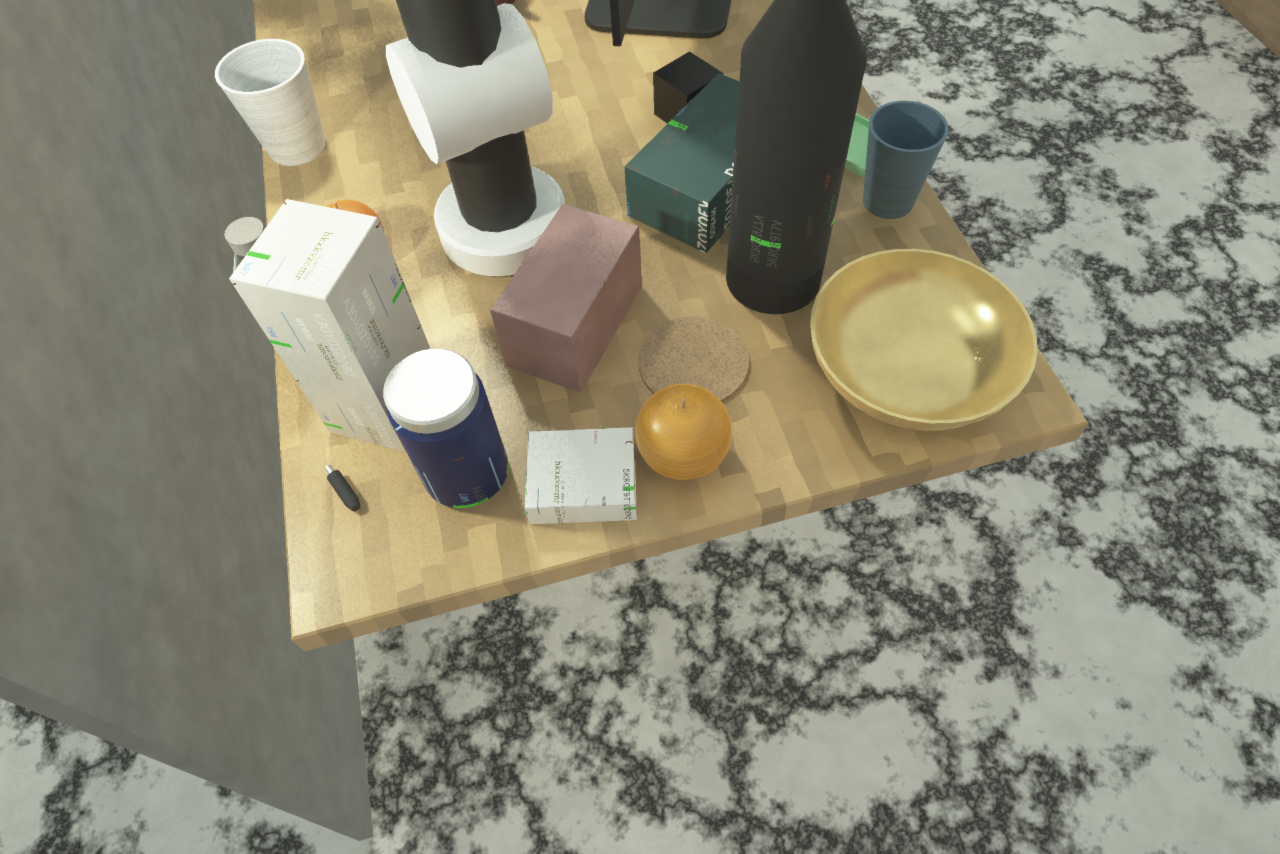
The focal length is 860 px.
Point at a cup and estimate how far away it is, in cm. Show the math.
Location: (279, 106)
Edge pixels: (246, 123), (309, 79)
Size in pixels = sqrt((309 - 246)^2 + (123 - 79)^2) = 77 px
Physical size ≈ 7.7 cm
Depth = focal length * physical size / size in pixels = 860 * 7.7 / 77 = 86.0 cm
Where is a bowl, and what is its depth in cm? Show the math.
Location: (922, 339)
Edge pixels: (812, 339), (1036, 339)
Size in pixels = 1036 - 812 = 224 px
Physical size ≈ 17.8 cm
Depth = focal length * physical size / size in pixels = 860 * 17.8 / 224 = 68.3 cm
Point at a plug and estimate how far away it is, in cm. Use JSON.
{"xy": [342, 488], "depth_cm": 69.0}
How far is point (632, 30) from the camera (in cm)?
100.9
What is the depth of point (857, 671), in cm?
130.1
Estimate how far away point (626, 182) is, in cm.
81.7
